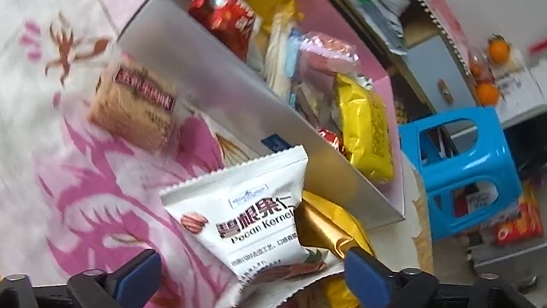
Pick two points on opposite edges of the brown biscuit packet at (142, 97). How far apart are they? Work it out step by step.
Real size ≈ 3.7 cm
Edges: (123, 139), (154, 75)
Size in the image = √((154 - 123)² + (139 - 75)²) = 71 px
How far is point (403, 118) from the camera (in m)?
1.467
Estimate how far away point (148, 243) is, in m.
0.167
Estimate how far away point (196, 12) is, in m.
0.184
